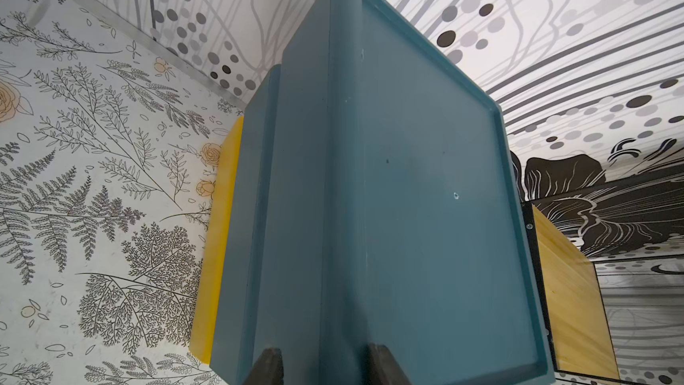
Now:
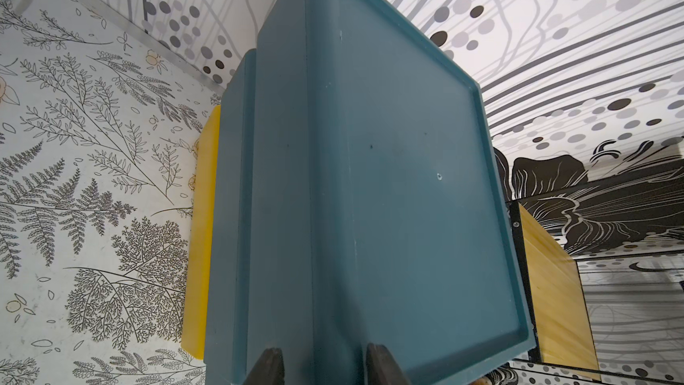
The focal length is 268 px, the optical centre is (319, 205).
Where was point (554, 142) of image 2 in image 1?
[568, 142]
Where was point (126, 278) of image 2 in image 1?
[136, 283]
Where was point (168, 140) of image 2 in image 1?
[176, 146]
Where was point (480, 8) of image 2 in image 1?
[490, 7]
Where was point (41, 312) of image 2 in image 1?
[54, 317]
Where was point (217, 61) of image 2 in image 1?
[223, 66]
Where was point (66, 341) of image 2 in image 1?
[78, 345]
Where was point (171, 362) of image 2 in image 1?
[180, 366]
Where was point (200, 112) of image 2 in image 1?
[207, 117]
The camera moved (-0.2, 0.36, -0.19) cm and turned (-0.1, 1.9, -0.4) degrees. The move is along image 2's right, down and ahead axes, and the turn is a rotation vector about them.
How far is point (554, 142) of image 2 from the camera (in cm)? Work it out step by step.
Same point in image 1: (568, 142)
Lens distortion: small
Corrected for the turn = (568, 142) rotated by (0.1, -1.9, 0.4) degrees = (552, 145)
Shift in y = 145 - 142 = 3 px, too small to triangulate
Depth ~ 36.1 cm
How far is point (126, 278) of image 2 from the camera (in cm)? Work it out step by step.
Same point in image 1: (136, 283)
Lens distortion: small
Corrected for the turn = (136, 283) rotated by (0.1, -1.9, 0.4) degrees = (122, 283)
Shift in y = 283 - 278 = 5 px, too small to triangulate
Depth ~ 23.6 cm
